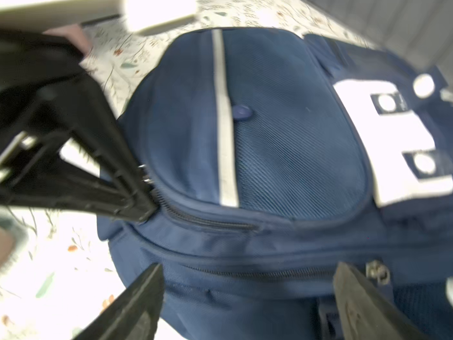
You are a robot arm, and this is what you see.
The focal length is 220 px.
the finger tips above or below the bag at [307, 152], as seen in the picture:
below
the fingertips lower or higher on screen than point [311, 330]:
higher
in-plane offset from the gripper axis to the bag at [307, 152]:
right: 4cm; up: 1cm
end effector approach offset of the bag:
8cm
